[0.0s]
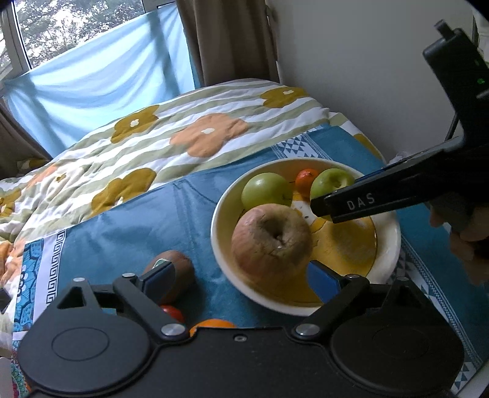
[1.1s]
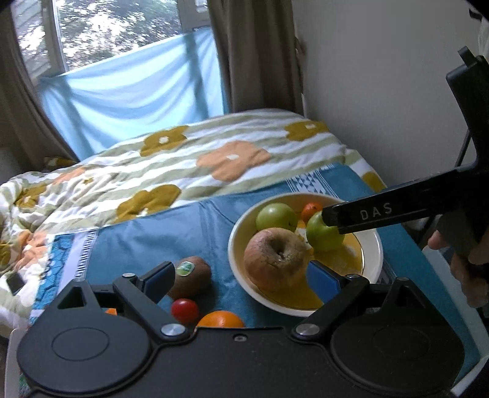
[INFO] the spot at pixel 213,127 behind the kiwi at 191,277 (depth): 34.8 inches
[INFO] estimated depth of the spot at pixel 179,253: 13.2 inches
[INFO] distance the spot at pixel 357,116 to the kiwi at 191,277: 42.0 inches
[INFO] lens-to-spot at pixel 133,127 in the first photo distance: 38.0 inches
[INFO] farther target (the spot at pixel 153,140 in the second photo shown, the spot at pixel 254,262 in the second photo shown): the spot at pixel 153,140 in the second photo shown
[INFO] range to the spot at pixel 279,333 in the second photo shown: 2.4 inches
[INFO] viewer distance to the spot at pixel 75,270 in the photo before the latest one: 10.4 inches
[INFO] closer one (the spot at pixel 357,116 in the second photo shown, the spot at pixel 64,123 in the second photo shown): the spot at pixel 357,116 in the second photo shown
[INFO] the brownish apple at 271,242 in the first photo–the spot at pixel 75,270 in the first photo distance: 11.3 inches
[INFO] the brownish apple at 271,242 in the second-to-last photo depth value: 7.0 inches
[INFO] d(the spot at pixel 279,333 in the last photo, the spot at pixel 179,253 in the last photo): 11.6 inches
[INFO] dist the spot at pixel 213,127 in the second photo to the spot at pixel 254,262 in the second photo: 41.6 inches
